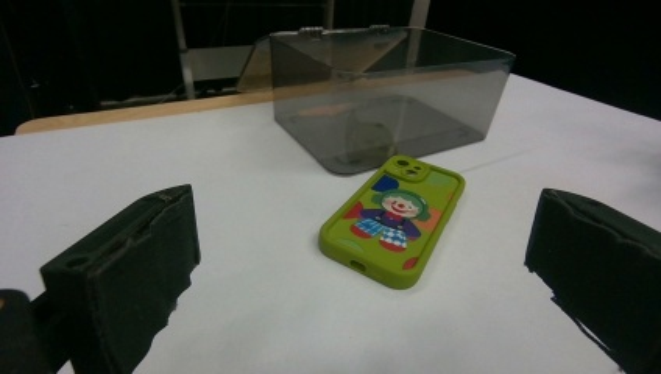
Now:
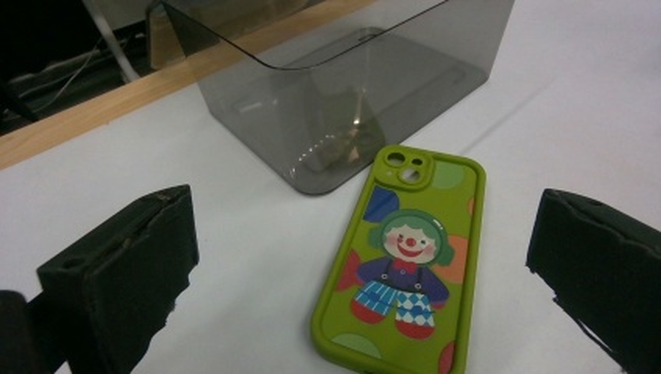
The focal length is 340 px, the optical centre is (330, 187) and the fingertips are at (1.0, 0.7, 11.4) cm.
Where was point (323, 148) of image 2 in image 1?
[351, 152]
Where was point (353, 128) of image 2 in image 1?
[376, 143]
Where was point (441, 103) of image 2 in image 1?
[445, 143]
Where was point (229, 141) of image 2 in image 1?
[283, 139]
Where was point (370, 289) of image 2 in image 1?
[366, 222]
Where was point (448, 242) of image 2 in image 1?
[427, 211]
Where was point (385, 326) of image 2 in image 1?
[372, 241]
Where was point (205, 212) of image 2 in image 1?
[255, 171]
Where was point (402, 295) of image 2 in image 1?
[388, 229]
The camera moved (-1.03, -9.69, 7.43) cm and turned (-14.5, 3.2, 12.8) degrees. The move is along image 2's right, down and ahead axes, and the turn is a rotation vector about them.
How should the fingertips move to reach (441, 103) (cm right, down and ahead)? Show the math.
Same point in image 1: (445, 143)
Lens distortion: small
With the camera's turn undone = (445, 143) rotated by (14.5, -3.2, -12.8) degrees = (409, 28)
Shift in y = 28 - 103 = -75 px
Pixels from centre = 28 - 187 = -159 px
Depth = (focal length * move down - pixels from centre * move ahead) / shift = (340 * (-9.69) - (-159) * 7.43) / (-75) = (-3294.6 - (-1181.37)) / (-75) = -2113.23 / (-75) = 28.2 cm
Right of the camera = (x - centre x) * depth / focal length = (441 - 330) * 28.2 / 340 = 9.2 cm
Down from the camera = (y - centre y) * depth / focal length = (103 - 187) * 28.2 / 340 = -7.0 cm
Offset = (right, down, depth) - fingertips = (9.2, -7.0, 28.2) - (1.0, 0.7, 11.4) = (8.2, -7.7, 16.8) cm
Is that point where the fingertips would close? no
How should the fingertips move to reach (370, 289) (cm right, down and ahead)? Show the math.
Same point in image 1: (366, 222)
Lens distortion: small
With the camera's turn undone = (366, 222) rotated by (14.5, -3.2, -12.8) degrees = (344, 129)
Shift in y = 129 - 289 = -160 px
Pixels from centre = 129 - 187 = -58 px
Depth = (focal length * move down - pixels from centre * move ahead) / shift = (340 * (-9.69) - (-58) * 7.43) / (-160) = (-3294.6 - (-430.94)) / (-160) = -2863.66 / (-160) = 17.9 cm
Right of the camera = (x - centre x) * depth / focal length = (370 - 330) * 17.9 / 340 = 2.1 cm
Down from the camera = (y - centre y) * depth / focal length = (289 - 187) * 17.9 / 340 = 5.4 cm
Offset = (right, down, depth) - fingertips = (2.1, 5.4, 17.9) - (1.0, 0.7, 11.4) = (1.1, 4.7, 6.5) cm
Is that point where the fingertips would close? no
